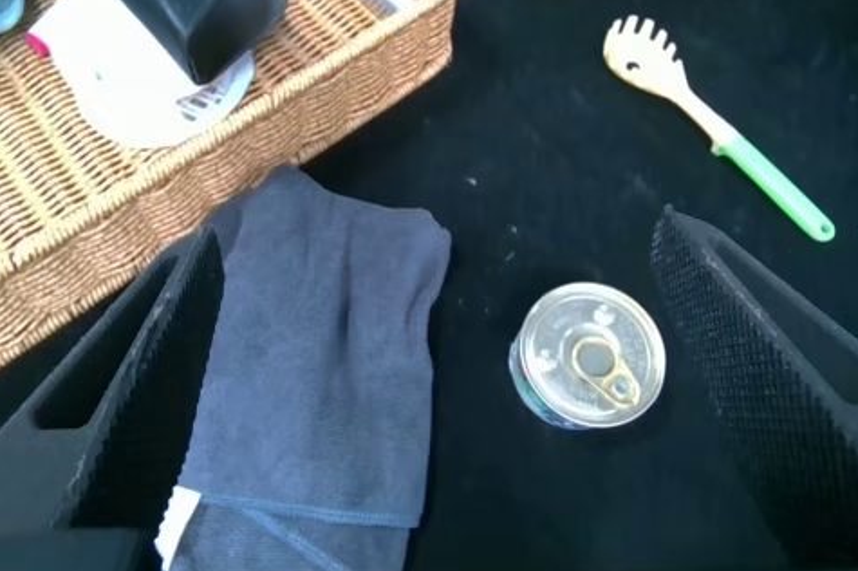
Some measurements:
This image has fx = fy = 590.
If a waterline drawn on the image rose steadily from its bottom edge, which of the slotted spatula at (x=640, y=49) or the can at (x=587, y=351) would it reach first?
The can.
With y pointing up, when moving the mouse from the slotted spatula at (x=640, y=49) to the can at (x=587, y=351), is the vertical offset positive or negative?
Negative.
